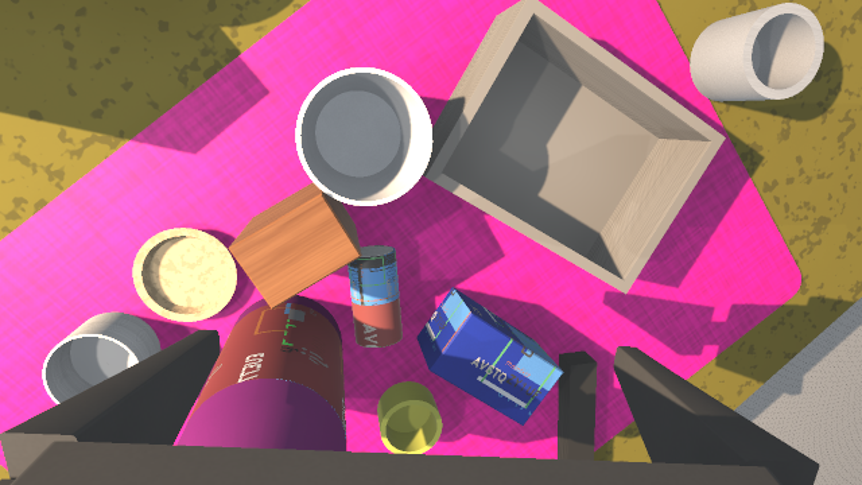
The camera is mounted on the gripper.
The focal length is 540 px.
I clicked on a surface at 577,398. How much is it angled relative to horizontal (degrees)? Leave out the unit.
2
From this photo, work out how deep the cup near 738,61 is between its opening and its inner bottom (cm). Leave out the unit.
3.6
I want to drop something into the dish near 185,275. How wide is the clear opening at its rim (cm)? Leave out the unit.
4.2
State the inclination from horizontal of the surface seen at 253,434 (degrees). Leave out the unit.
62
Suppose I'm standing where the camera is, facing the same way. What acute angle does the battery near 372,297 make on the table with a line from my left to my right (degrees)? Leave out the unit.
86
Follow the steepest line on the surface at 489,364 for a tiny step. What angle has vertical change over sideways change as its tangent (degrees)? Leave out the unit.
0
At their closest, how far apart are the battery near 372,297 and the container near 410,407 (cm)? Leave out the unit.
3.5
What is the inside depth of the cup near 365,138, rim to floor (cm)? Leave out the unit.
6.1
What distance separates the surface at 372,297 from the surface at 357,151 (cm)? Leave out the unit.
7.6
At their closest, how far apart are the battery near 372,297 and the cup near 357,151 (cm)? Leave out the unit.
3.4
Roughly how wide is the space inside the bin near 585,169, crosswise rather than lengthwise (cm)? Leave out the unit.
8.1
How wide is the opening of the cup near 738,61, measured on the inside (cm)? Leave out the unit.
3.6
